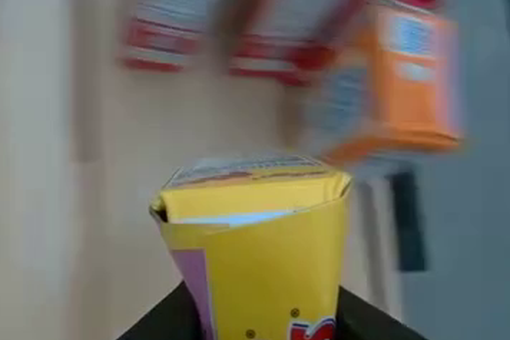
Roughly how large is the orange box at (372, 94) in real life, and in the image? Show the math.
True size: about 8.1 cm
Opposite edges: (368, 5), (375, 157)
Apparent size = sqrt((375 - 368)^2 + (157 - 5)^2) = 152 px
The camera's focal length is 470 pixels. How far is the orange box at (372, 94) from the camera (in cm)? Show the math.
Distance from the camera = focal length * true size / apparent size = 470 * 8.1 / 152 = 25.0 cm
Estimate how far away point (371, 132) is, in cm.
23.5
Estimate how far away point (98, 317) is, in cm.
27.9
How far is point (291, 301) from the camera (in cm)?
8.0
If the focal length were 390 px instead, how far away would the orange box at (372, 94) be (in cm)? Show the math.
Distance from the camera = focal length * true size / apparent size = 390 * 8.1 / 152 = 20.8 cm
